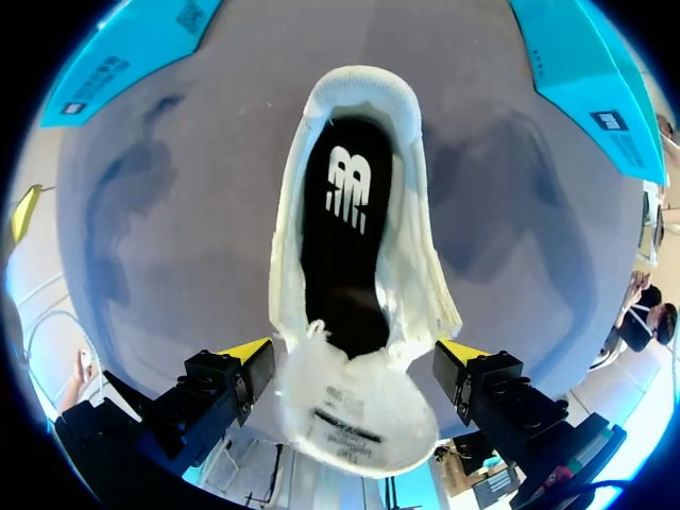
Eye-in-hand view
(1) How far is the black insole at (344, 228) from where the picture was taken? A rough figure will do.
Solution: 0.16 m
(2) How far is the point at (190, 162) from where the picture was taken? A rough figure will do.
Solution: 0.16 m
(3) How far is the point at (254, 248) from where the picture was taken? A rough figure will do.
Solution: 0.20 m
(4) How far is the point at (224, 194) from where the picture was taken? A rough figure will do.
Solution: 0.18 m
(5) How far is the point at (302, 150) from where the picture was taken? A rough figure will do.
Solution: 0.10 m
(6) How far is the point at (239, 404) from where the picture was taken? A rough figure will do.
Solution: 0.07 m
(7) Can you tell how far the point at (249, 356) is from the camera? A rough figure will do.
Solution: 0.08 m
